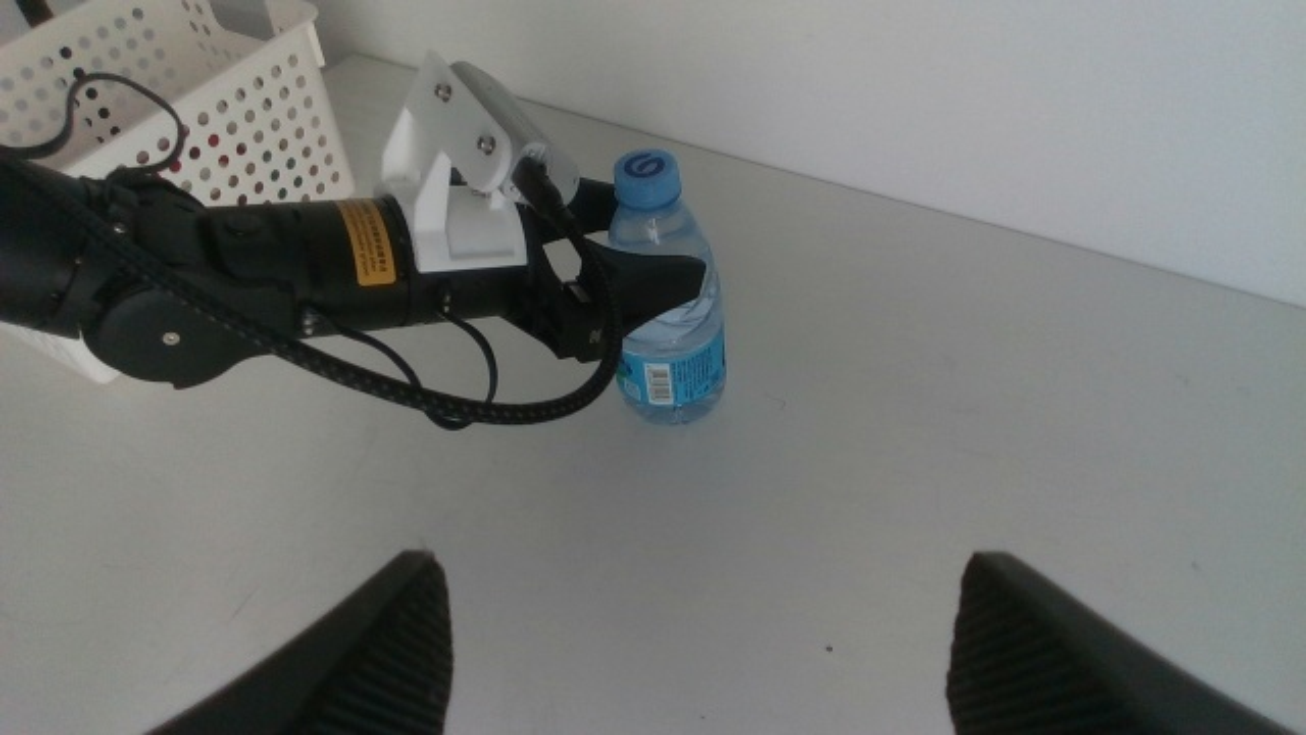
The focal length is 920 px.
1. Any idea how wide the blue cap is?
About 3.1 centimetres, judging by the image.
2. Work out how far the blue cap is from the camera's viewpoint.
Somewhere near 43.9 centimetres.
3. What is the distance between the blue cap at (645,172) and the basket at (241,88), measured point to point?
approx 31.4 centimetres
